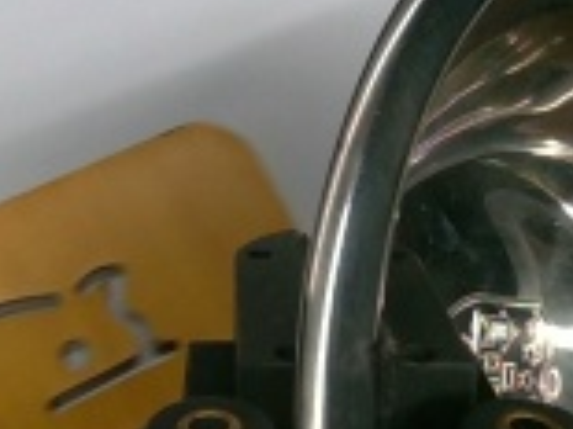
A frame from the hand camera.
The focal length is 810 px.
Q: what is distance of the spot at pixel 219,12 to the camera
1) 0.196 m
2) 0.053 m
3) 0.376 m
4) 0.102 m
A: 1) 0.196 m
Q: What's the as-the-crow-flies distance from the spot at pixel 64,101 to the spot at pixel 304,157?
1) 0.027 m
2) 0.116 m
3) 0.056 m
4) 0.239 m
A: 3) 0.056 m
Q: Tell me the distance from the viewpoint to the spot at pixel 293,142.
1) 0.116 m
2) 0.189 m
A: 2) 0.189 m
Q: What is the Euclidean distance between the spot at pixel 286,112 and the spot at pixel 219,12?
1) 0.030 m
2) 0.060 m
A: 1) 0.030 m
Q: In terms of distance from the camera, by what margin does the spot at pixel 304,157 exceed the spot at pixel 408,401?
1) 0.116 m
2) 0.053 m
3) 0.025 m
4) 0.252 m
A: 1) 0.116 m
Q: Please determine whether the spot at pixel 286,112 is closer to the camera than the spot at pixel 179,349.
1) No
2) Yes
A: 1) No
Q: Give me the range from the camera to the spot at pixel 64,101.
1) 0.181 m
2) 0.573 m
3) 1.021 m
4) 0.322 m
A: 1) 0.181 m
